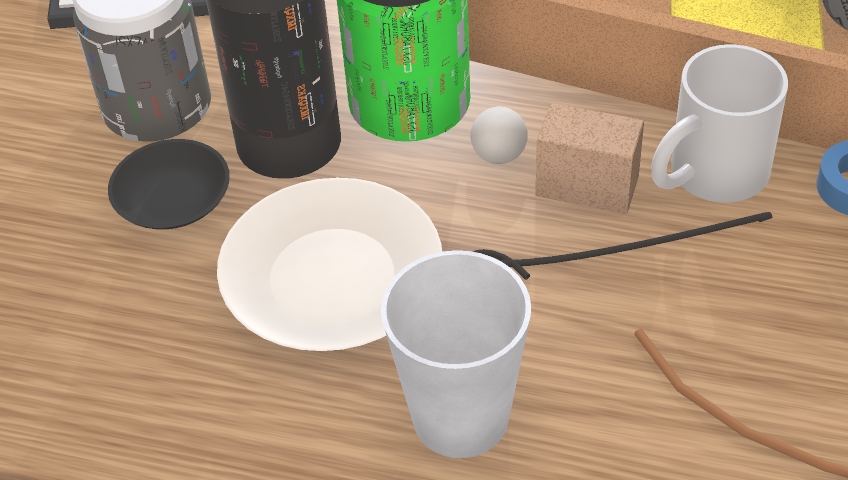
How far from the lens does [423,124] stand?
101.5 cm

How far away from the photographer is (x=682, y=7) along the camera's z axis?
1.070 metres

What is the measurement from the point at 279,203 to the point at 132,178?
11.3cm

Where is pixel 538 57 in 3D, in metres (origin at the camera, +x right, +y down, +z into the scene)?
(0.084, -0.134, 1.057)

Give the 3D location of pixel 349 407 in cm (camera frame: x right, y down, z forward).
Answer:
(-4.6, 10.3, 88.6)

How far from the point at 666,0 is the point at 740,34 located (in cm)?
14.7

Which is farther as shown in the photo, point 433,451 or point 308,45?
point 308,45

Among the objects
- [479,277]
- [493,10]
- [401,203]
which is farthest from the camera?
[493,10]

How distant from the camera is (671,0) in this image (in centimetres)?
107.9

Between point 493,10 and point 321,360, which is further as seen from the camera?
point 493,10

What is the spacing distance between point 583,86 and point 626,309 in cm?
20.7

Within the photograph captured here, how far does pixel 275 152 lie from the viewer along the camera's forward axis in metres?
0.996

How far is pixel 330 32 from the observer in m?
1.116

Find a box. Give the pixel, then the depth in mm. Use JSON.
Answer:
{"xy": [588, 158], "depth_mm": 949}

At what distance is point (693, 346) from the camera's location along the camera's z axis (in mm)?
904

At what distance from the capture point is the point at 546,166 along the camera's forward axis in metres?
0.967

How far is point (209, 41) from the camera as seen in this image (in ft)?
3.658

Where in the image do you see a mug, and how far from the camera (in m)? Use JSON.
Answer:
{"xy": [719, 138], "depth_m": 0.939}

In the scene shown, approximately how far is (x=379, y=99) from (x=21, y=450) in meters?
0.334
